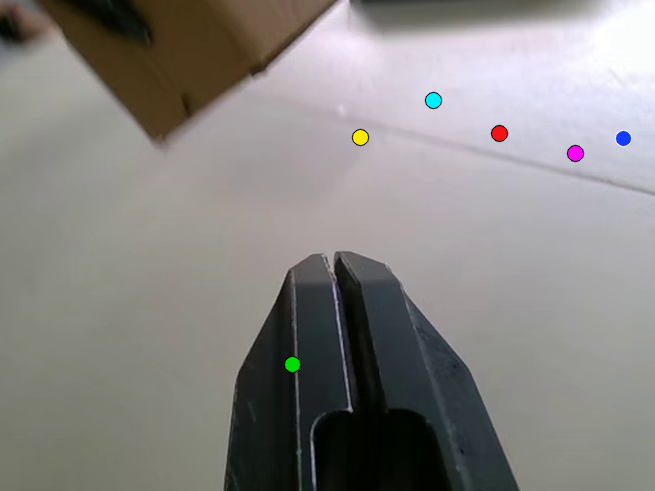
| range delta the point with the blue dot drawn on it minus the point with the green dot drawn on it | 8.0 in. |
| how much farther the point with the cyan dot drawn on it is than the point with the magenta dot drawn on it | 2.8 in. |
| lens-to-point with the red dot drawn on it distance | 11.7 in. |
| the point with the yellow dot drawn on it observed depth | 13.2 in. |
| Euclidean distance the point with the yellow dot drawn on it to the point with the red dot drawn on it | 3.5 in. |
